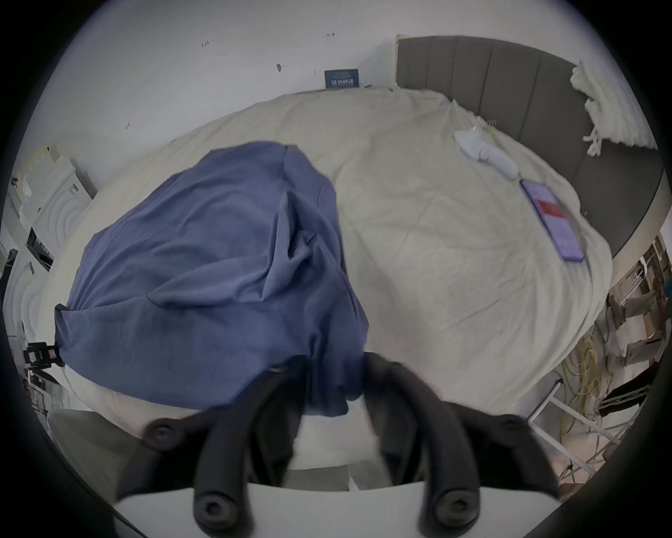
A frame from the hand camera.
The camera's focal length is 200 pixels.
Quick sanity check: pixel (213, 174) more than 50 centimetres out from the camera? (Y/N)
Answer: N.
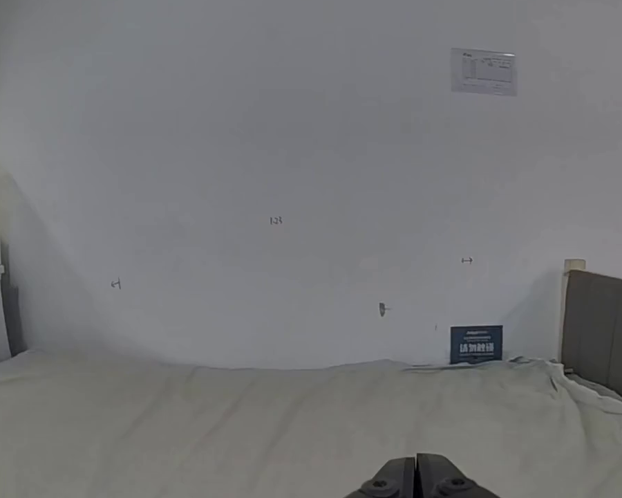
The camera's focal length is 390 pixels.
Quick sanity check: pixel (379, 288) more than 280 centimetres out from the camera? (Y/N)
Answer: N.
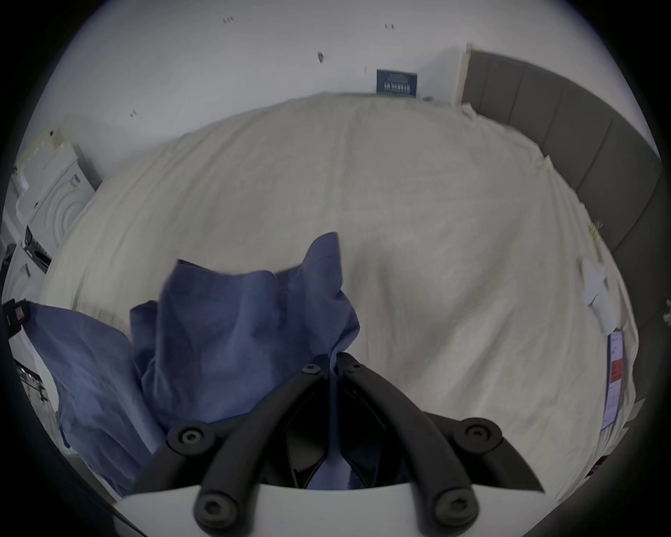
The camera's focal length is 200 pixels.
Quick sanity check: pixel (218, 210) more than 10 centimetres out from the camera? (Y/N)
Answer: Y.
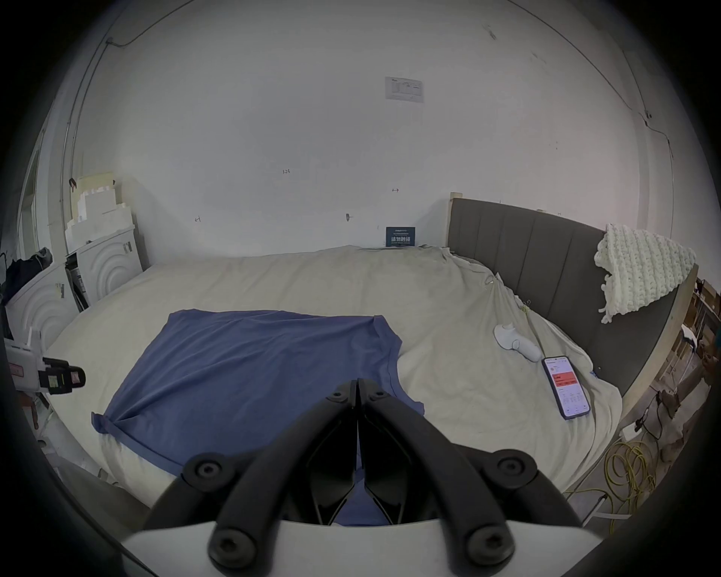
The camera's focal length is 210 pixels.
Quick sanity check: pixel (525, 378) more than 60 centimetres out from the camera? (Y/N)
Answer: N.
